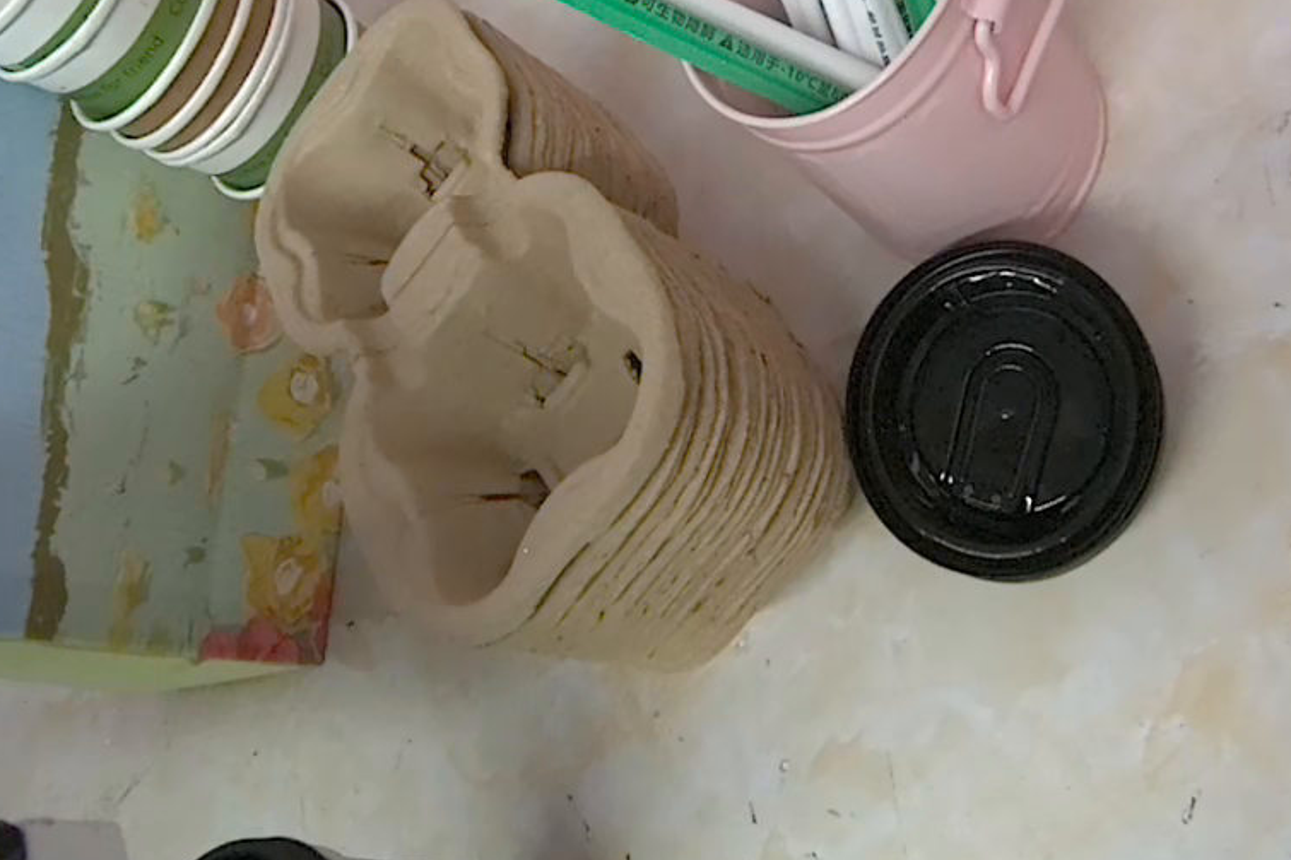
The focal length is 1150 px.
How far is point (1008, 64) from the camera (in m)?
0.312
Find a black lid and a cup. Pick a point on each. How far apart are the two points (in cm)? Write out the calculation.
Black lid: pixel (1008, 378), depth ≈ 34.2 cm
Cup: pixel (961, 142), depth ≈ 31.9 cm
Gap across the image ≈ 6.5 cm
Depth gap = 34.2 − 31.9 = 2.3 cm
Total distance = √(gap across the image² + depth gap²) = √(6.5² + 2.3²) = 6.9 cm
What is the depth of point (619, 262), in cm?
29.3
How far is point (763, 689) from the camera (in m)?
0.377
